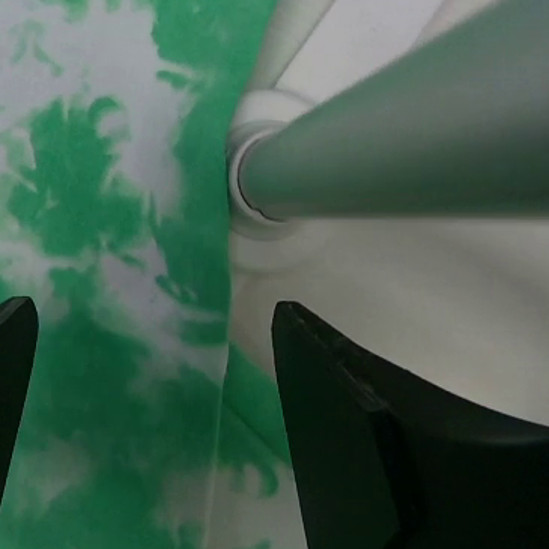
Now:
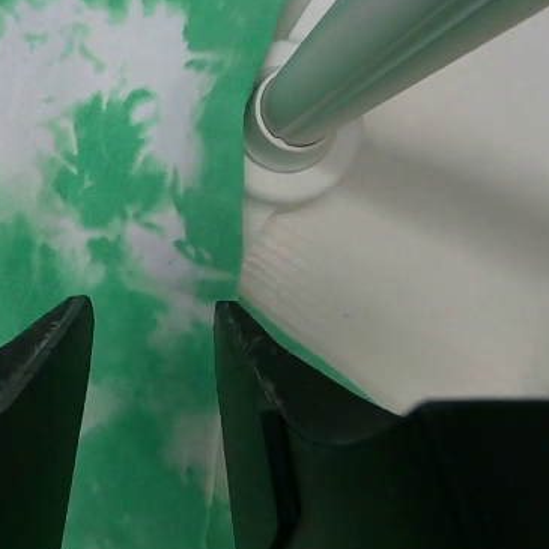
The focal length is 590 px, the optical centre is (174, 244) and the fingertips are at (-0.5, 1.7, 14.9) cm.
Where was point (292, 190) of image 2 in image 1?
[266, 261]
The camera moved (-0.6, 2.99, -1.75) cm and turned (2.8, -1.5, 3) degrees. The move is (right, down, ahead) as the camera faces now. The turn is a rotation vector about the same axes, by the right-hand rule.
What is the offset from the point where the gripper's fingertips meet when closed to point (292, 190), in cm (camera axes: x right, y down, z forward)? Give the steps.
In image 1: (266, 261)
Lens distortion: small
Corrected for the turn = (266, 261) rotated by (-2.8, 1.5, -3) degrees = (284, 285)
Shift in y = 285 - 190 = 95 px
Pixels from centre = 285 - 244 = 41 px
Depth = (focal length * move down - pixels from centre * move ahead) / shift = (590 * 2.99 - 41 * (-1.75)) / 95 = (1764.1 - (-71.75)) / 95 = 1835.85 / 95 = 19.3 cm
Right of the camera = (x - centre x) * depth / focal length = (292 - 174) * 19.3 / 590 = 3.9 cm
Down from the camera = (y - centre y) * depth / focal length = (190 - 244) * 19.3 / 590 = -1.8 cm
From the fingertips = (right, down, depth) - fingertips = (3.9, -1.8, 19.3) - (-0.5, 1.7, 14.9) = (4.4, -3.5, 4.4) cm
Would the fingertips close on that exact spot? no
